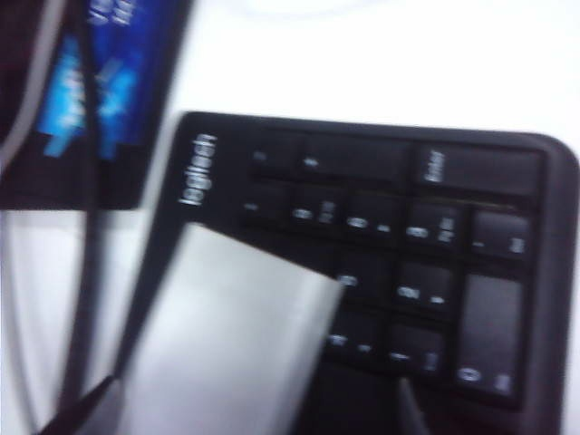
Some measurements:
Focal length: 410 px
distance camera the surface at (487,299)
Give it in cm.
11.9

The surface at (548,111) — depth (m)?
0.143

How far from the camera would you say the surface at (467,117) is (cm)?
15.1

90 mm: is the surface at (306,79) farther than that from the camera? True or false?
true

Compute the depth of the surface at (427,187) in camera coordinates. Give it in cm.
13.1

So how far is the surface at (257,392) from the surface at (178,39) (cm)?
16.8

